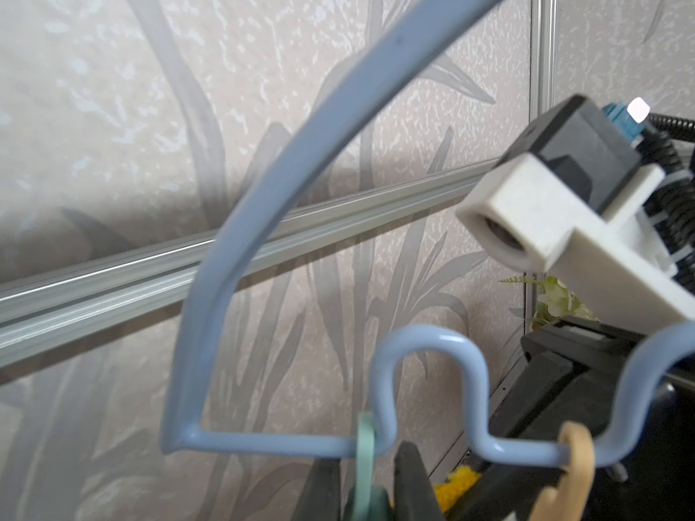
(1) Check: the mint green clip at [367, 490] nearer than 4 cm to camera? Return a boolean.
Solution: False
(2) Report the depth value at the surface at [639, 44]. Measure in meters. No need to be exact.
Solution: About 0.53 m.
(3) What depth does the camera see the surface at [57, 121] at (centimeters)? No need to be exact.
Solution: About 21 cm.
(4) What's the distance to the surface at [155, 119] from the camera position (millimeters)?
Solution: About 239 mm.
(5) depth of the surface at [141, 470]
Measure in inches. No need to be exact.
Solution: About 10 in.
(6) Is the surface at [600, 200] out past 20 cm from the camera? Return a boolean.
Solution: False
